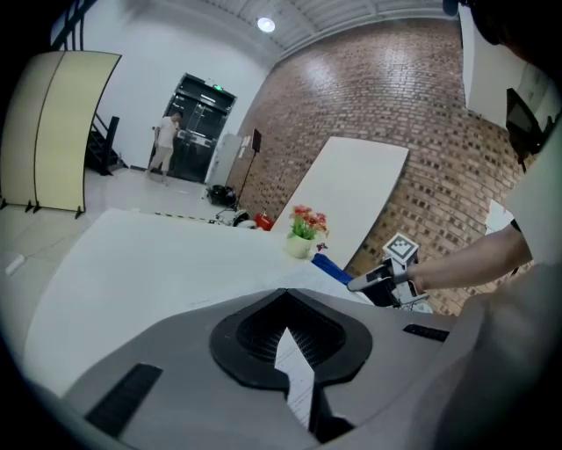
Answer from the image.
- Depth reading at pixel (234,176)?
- Maybe 3.47 meters.
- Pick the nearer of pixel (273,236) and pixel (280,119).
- Should be pixel (273,236).
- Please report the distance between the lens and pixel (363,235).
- About 0.89 meters.
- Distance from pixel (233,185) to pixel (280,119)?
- Looks like 2.03 meters.
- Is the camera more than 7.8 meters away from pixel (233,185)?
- no
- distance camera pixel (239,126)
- I'd estimate 3.95 meters.
